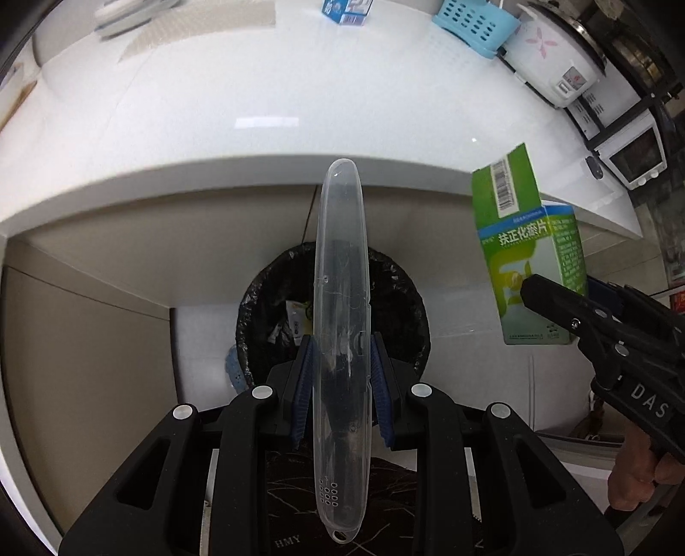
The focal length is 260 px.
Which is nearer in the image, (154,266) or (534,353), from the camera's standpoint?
(154,266)

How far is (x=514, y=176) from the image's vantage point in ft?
0.378

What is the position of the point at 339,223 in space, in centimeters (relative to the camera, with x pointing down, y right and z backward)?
(-2.8, 0.0, -12.4)

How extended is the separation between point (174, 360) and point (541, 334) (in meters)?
1.023

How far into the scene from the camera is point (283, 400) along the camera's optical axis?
0.250ft

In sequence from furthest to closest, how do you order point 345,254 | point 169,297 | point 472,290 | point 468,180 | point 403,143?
point 472,290, point 169,297, point 468,180, point 403,143, point 345,254

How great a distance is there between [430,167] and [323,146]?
3.45 inches

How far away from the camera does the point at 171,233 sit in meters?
0.274

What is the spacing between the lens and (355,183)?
5.19 inches

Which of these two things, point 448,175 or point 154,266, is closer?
point 448,175

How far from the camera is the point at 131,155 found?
0.133 metres

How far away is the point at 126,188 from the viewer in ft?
0.474

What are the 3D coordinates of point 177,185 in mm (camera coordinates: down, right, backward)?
(-73, -123, -162)

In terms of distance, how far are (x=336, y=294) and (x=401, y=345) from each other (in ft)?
1.127

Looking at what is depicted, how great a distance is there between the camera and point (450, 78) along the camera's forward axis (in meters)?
0.245

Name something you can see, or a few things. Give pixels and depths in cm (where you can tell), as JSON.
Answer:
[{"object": "cabinet", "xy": [86, 364]}, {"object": "long clear plastic toothbrush case", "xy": [340, 273]}, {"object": "black-lined trash bin", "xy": [397, 299], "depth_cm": 41.2}]

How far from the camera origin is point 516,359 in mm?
1169

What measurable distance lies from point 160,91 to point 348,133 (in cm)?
18.3
